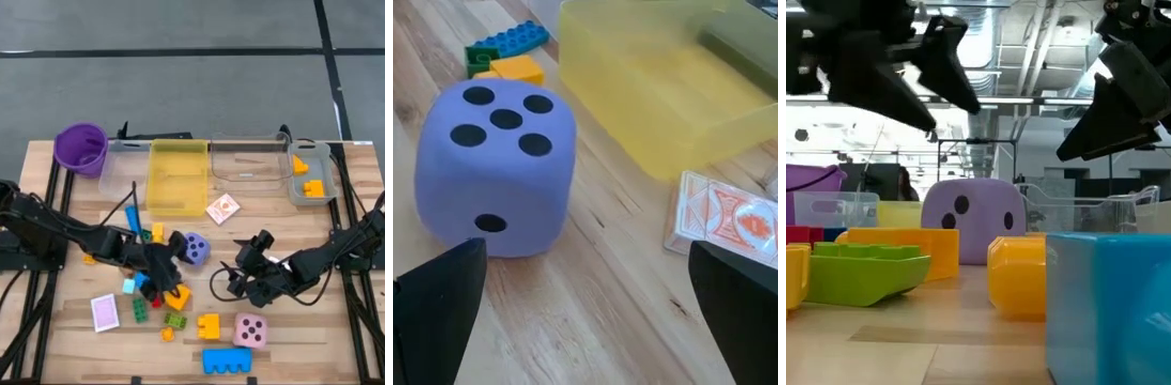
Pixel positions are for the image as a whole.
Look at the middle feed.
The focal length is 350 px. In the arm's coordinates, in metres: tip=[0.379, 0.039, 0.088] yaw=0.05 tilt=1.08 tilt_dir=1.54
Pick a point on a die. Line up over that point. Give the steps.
Die: pixel (493, 170)
Where the gripper would land: (546, 352)
Gap right in the picture ≈ -0.036 m
Gap up in the picture ≈ 0.055 m
Picture right, in the arm's axes = (cos(yaw), sin(yaw)) = (cos(0.05), sin(0.05)) = (0.999, 0.050)
Picture up, in the arm's axes = (-sin(yaw), cos(yaw)) = (-0.050, 0.999)
Move = gap right × picture right + gap up × picture up = -0.036 × (0.999, 0.050) + 0.055 × (-0.050, 0.999) = (-0.039, 0.053) m
Target = tip + move = (0.379, 0.039) + (-0.039, 0.053) = (0.340, 0.092) m
Distance to move = √((-0.039)² + 0.053²) = 0.066 m
Lined up before moving (within 0.02 m)? 0.066 ≥ 0.02, so no
